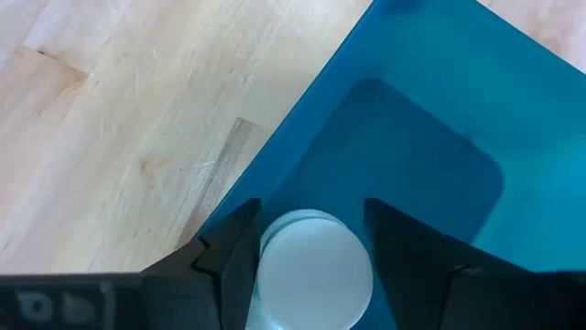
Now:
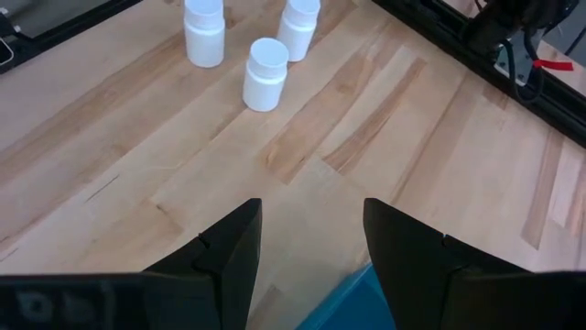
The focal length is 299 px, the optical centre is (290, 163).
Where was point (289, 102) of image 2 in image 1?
out of view
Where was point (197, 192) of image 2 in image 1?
[93, 19]
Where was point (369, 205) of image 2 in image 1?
on the gripper
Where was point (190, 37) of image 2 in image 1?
out of view
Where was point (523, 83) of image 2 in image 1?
out of view
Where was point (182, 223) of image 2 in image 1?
[84, 66]
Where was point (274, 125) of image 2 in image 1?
out of view
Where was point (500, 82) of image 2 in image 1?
out of view
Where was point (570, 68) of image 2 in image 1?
out of view
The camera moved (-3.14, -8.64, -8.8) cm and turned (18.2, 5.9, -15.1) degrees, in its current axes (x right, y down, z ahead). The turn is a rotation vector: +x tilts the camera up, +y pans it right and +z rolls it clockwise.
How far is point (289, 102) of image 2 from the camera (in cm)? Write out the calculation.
In image 1: out of view, so can't triangulate
Depth by eye ≈ 34.3 cm
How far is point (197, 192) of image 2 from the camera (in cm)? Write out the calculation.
In image 1: (93, 19)
Lens distortion: small
Corrected for the turn = (93, 19) rotated by (-18.2, -5.9, 15.1) degrees = (104, 71)
Disparity in y = 71 - 192 = -121 px
Pixels from centre = 71 - 163 = -92 px
Depth = (focal length · move down - pixels from centre · move ahead) / disparity = (299 · (-8.64) - (-92) · (-8.8)) / (-121) = (-2583.36 - 809.6) / (-121) = -3392.96 / (-121) = 28.0 cm
